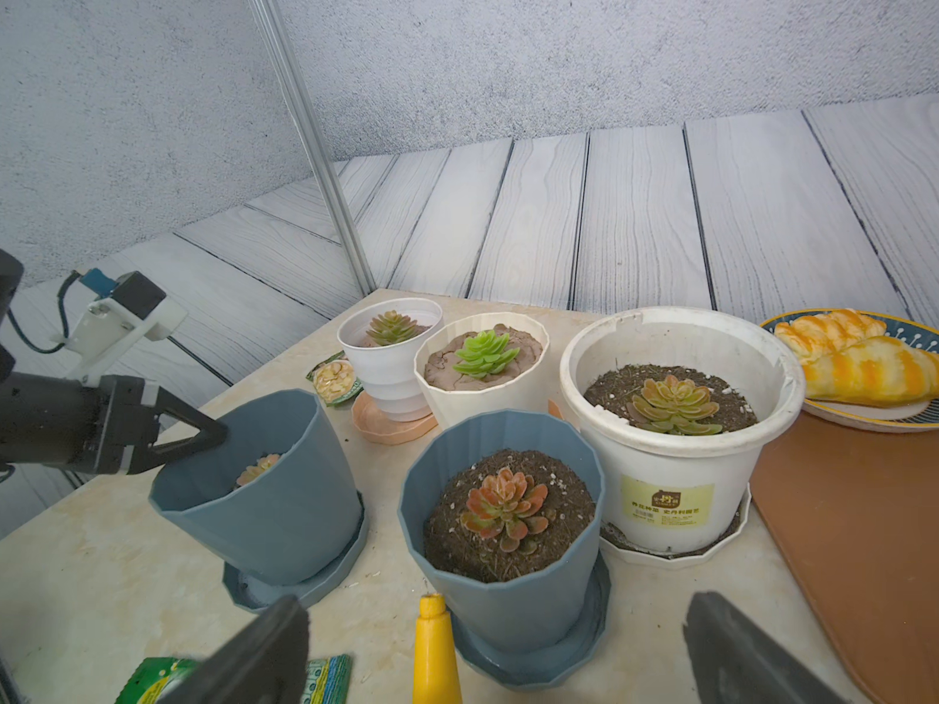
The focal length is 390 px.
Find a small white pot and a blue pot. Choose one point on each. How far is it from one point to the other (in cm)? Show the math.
Small white pot: pixel (675, 477), depth ≈ 26.6 cm
Blue pot: pixel (280, 526), depth ≈ 30.7 cm
Gap in the image plane ≈ 29.3 cm
Depth gap = 30.7 - 26.6 = 4.1 cm
Total distance = √(gap in the image plane² + depth gap²) = √(29.3² + 4.1²) = 29.6 cm
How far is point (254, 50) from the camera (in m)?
0.70
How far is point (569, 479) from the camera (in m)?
0.29
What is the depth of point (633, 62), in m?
0.50
